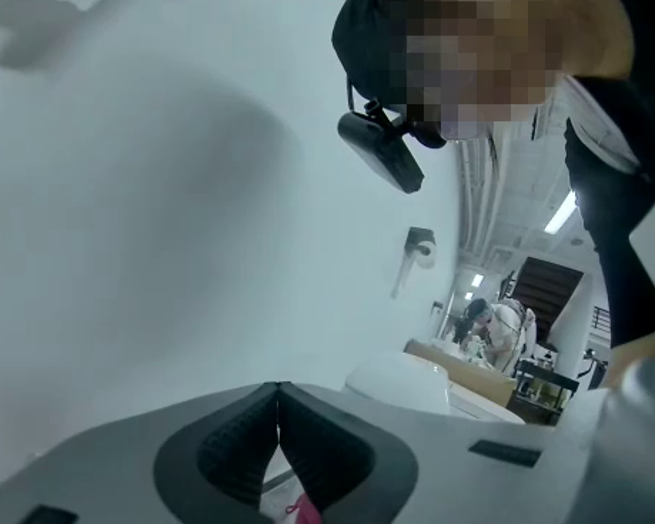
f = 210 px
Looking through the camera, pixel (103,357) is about fourteen centimetres away.
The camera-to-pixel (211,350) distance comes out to twenty-six centimetres.
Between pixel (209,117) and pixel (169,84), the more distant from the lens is pixel (209,117).
